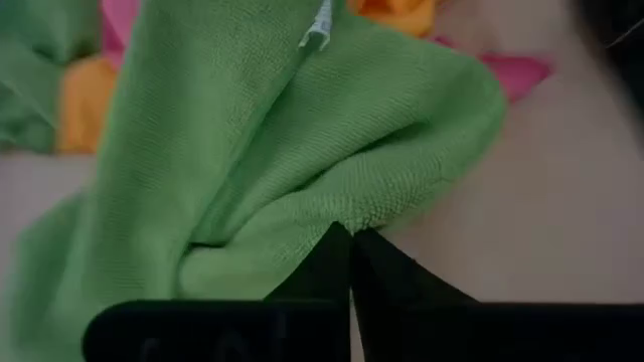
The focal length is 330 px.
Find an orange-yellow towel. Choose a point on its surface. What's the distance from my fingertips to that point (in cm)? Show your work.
Where the fingertips would meet: pixel (354, 241), depth ≈ 11.0 cm
Orange-yellow towel: pixel (91, 74), depth ≈ 19.9 cm
Ahead = object depth - fingertip depth = 19.9 - 11.0 = 8.9 cm
Right of the fingertips ≈ -15.4 cm
Down from the fingertips ≈ -8.6 cm
Total distance = √(ahead² + right² + down²) = √(8.9² + (-15.4)² + (-8.6)²) = 19.8 cm
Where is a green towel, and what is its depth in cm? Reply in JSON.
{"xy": [276, 139], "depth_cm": 15.6}
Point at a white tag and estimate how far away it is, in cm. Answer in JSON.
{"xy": [323, 23], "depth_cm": 14.2}
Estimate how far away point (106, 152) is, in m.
0.152
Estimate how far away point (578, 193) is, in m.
0.196
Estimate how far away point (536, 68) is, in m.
0.199
